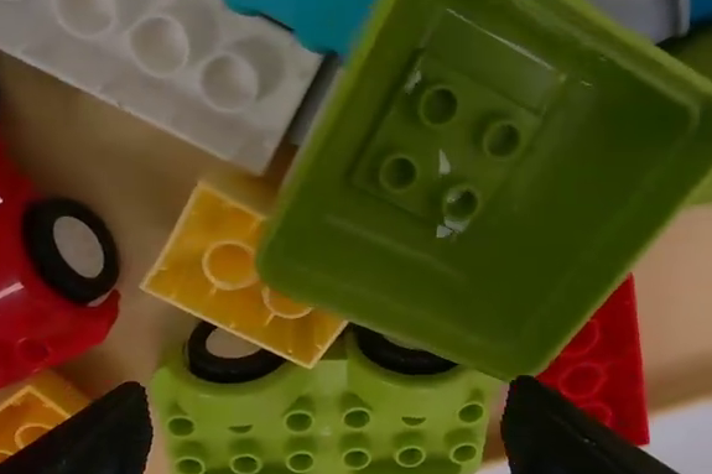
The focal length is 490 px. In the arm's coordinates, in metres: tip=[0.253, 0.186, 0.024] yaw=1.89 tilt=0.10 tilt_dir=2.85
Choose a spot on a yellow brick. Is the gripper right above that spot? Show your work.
Yellow brick: pixel (244, 277)
Where the gripper would land: (321, 322)
Offset right in the picture ~ -0.017 m
Offset up in the picture ~ 0.014 m
Picture right, in the arm's axes = (cos(yaw), sin(yaw)) = (cos(1.89), sin(1.89)) = (-0.314, 0.949)
Picture up, in the arm's axes = (-sin(yaw), cos(yaw)) = (-0.949, -0.314)
Move = offset right * picture right + offset up * picture up = -0.017 * (-0.314, 0.949) + 0.014 * (-0.949, -0.314) = (-0.008, -0.021) m
New position = tip + move = (0.253, 0.186) + (-0.008, -0.021) = (0.245, 0.165) m
Length of the move = sqrt((-0.008)**2 + (-0.021)**2) = 0.022 m
Lined up (within 0.02 m)? 0.022 >= 0.02, so no
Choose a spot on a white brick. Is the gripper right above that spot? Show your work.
White brick: pixel (124, 22)
Where the gripper would land: (321, 322)
Offset right in the picture ~ -0.041 m
Offset up in the picture ~ 0.071 m
Picture right, in the arm's axes = (cos(yaw), sin(yaw)) = (cos(1.89), sin(1.89)) = (-0.314, 0.949)
Picture up, in the arm's axes = (-sin(yaw), cos(yaw)) = (-0.949, -0.314)
Move = offset right * picture right + offset up * picture up = -0.041 * (-0.314, 0.949) + 0.071 * (-0.949, -0.314) = (-0.055, -0.061) m
New position = tip + move = (0.253, 0.186) + (-0.055, -0.061) = (0.198, 0.125) m
Length of the move = sqrt((-0.055)**2 + (-0.061)**2) = 0.082 m
Lined up (within 0.02 m)? 0.082 >= 0.02, so no
